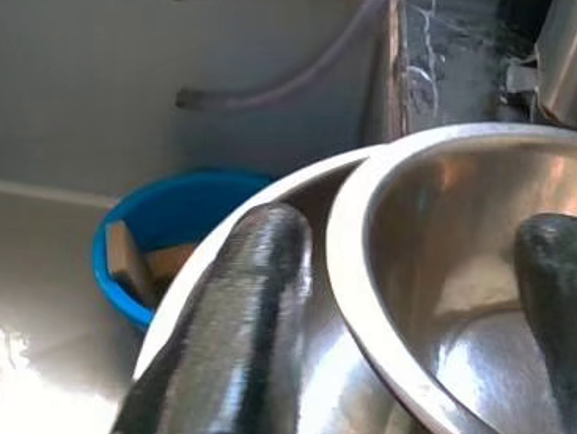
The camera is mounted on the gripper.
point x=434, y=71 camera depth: 281 mm
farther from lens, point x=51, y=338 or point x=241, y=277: point x=51, y=338
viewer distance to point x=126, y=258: 429 mm
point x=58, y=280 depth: 489 mm
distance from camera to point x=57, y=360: 439 mm
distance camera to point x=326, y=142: 468 mm
